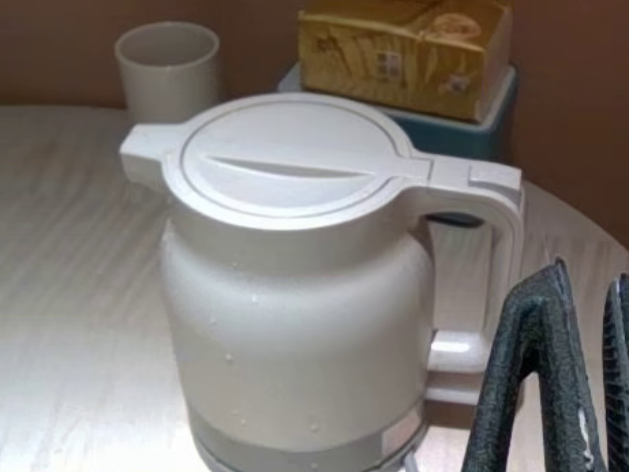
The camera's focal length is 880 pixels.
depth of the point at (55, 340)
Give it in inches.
24.3 inches.
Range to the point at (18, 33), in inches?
32.3 inches.
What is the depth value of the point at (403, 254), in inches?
16.8 inches.
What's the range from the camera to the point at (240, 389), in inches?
17.7 inches.
